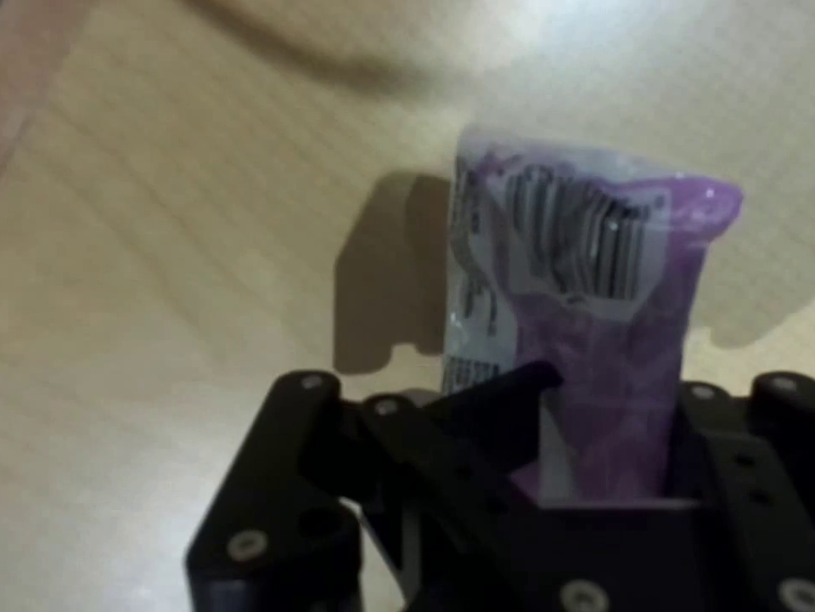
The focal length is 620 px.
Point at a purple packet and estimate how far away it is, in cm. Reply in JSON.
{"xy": [586, 228], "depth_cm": 12.3}
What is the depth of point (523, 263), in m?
0.132
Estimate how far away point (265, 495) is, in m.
0.095
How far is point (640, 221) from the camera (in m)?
0.119
